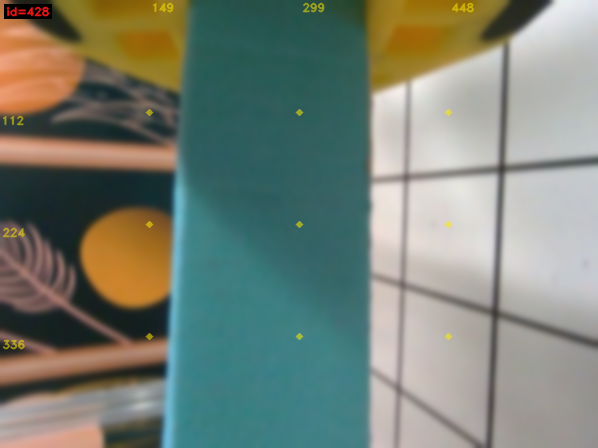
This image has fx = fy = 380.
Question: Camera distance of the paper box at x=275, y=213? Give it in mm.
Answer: 58 mm

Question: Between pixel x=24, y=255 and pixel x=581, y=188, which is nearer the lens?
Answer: pixel x=581, y=188

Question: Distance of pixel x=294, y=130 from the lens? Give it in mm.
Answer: 59 mm

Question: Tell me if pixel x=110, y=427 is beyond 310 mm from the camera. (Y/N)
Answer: Y

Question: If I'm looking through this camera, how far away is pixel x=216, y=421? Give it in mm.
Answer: 53 mm

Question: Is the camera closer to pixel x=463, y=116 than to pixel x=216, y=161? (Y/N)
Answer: N

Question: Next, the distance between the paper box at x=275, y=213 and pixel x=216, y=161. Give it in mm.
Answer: 12 mm

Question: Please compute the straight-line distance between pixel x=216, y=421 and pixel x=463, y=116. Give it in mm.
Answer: 295 mm

